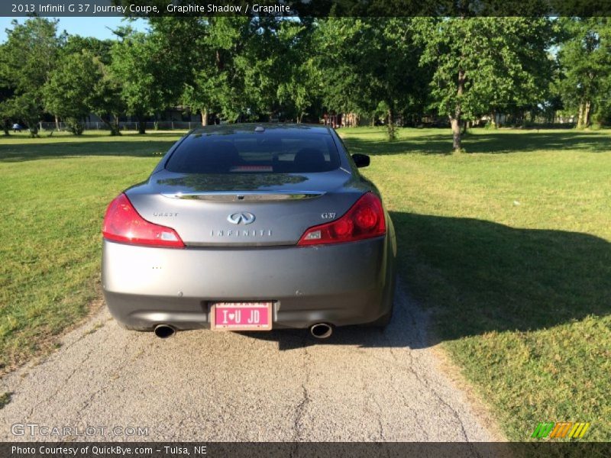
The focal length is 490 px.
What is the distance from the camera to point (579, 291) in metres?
4.69

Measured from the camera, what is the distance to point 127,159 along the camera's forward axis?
2183cm

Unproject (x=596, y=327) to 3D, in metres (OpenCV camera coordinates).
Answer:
(2.32, 0.78, 3.88)

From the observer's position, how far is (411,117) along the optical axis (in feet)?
133

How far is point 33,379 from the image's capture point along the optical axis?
319 centimetres

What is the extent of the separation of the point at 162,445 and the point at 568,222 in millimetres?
7332

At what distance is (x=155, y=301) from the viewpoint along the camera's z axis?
9.95ft

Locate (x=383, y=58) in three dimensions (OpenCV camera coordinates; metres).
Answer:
(4.51, -9.94, 28.42)

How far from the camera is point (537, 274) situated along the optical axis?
17.2ft

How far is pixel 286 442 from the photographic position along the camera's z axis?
8.44 feet

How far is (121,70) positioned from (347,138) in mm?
22175

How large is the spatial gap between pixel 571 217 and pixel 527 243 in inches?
92.7

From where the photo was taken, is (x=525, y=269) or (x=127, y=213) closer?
(x=127, y=213)

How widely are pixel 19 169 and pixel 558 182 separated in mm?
17136

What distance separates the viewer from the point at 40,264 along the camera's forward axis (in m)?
5.73

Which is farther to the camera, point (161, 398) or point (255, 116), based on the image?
point (255, 116)

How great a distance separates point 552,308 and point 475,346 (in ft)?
3.96

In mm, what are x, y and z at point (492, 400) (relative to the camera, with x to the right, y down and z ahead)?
(1094, 1004, 2859)

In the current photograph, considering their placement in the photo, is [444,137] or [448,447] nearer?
[448,447]

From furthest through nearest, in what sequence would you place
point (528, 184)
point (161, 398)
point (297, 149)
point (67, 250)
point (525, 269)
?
point (528, 184), point (67, 250), point (525, 269), point (297, 149), point (161, 398)

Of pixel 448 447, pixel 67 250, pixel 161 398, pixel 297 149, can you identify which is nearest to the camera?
pixel 448 447

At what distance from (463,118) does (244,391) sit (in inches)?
915

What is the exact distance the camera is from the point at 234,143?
4164 mm
